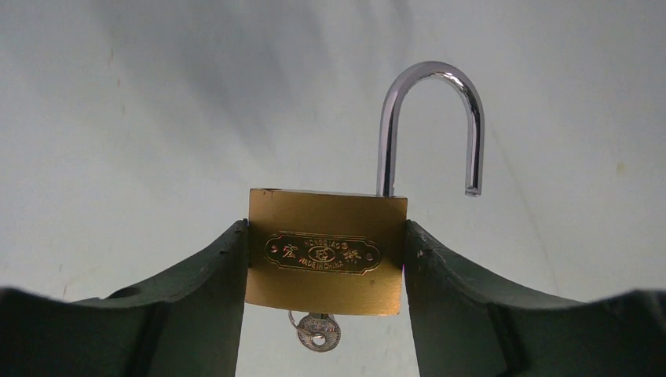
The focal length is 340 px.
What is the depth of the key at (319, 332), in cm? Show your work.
Real size ≈ 2.0 cm
Edge pixels: (297, 331), (340, 333)
Size in pixels = √((340 - 297)² + (333 - 331)²) = 43 px
Distance from the camera = focal length × real size / size in pixels = 340 × 2.0 / 43 = 15.8 cm
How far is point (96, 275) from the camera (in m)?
0.220
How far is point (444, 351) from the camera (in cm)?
9.0
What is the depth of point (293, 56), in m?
0.198
